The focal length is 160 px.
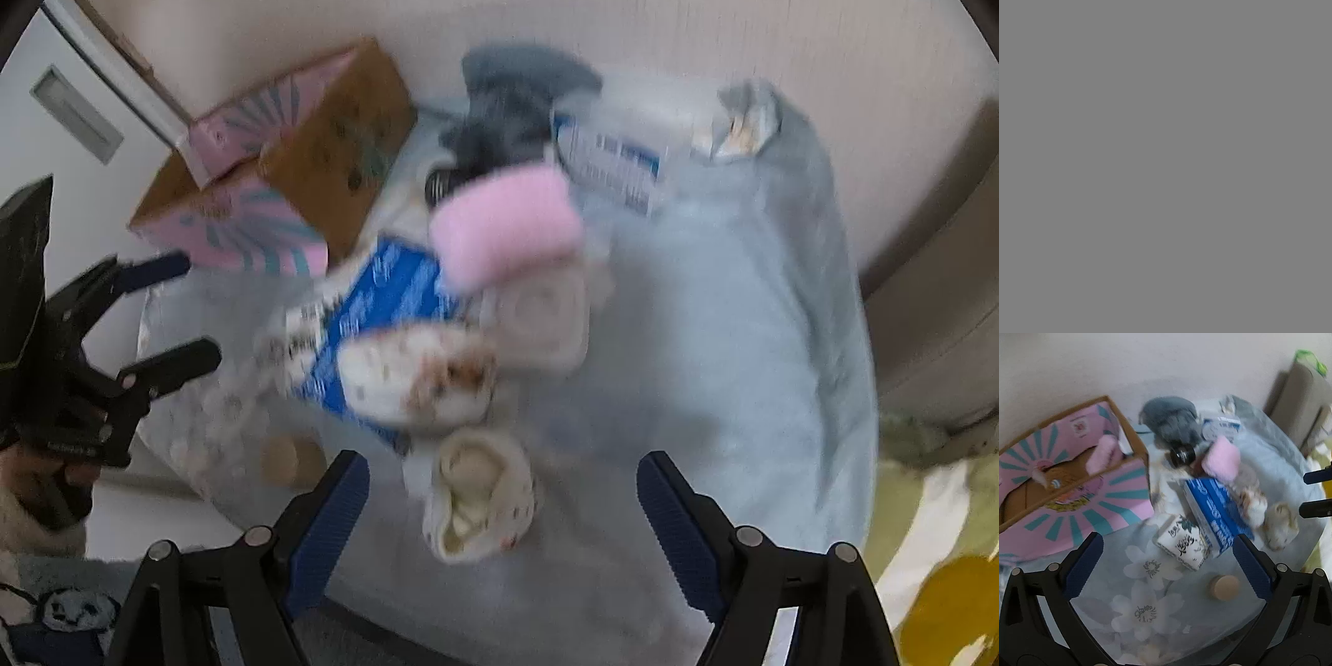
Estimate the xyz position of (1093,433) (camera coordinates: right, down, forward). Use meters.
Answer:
(-0.131, -0.118, 0.245)

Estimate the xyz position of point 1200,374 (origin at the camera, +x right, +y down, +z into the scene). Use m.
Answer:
(0.071, -0.259, 0.244)

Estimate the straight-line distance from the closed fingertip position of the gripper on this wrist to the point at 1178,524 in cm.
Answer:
8.1

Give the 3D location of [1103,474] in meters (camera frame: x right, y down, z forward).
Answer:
(-0.056, -0.022, 0.133)

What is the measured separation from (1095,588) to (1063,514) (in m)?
0.111

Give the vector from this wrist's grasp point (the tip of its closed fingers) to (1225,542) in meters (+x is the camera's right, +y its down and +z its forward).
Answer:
(0.070, 0.020, 0.045)

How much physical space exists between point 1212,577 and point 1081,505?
0.189m

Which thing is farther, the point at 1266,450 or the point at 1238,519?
the point at 1266,450

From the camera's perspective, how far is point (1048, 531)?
5.92 inches

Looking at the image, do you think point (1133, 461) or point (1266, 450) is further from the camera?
point (1266, 450)

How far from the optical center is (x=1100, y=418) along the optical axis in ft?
0.741

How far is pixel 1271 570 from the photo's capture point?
0.209 ft

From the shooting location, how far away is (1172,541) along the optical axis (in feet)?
0.652

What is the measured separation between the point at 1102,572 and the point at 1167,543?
0.331 feet

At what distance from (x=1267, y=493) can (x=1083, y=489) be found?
28.8 centimetres

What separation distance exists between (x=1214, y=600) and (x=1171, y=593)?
6.0 cm

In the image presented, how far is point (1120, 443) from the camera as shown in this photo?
0.173m

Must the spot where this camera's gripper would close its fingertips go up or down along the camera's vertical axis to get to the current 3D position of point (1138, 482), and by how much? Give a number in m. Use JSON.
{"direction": "up", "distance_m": 0.050}

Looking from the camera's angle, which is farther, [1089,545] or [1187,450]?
[1187,450]

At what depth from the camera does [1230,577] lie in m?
0.173

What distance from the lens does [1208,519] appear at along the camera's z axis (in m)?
0.192

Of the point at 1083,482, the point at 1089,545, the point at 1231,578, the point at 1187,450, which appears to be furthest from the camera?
the point at 1187,450

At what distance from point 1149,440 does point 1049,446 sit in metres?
0.191

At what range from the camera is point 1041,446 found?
19.8 cm

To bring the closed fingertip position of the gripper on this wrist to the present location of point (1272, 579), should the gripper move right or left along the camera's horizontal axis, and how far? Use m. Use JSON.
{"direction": "right", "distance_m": 0.052}

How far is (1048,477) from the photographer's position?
8.19 inches

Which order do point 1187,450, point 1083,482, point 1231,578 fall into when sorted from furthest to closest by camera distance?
1. point 1187,450
2. point 1231,578
3. point 1083,482
